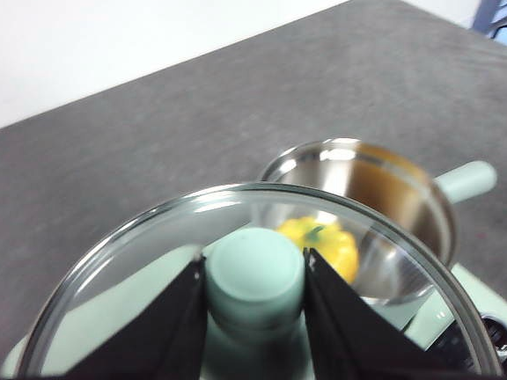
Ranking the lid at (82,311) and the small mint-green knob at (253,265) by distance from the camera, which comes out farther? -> That's the lid.
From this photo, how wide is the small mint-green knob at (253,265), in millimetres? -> It measures about 25 millimetres.
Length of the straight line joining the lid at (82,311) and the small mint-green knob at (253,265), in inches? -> It's about 3.2 inches.
